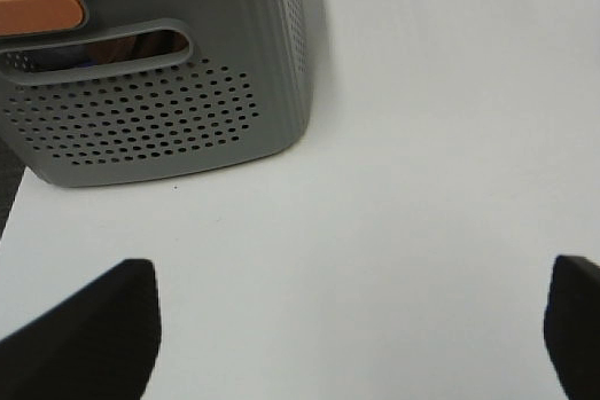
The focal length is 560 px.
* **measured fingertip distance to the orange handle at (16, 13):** 29.8 cm.
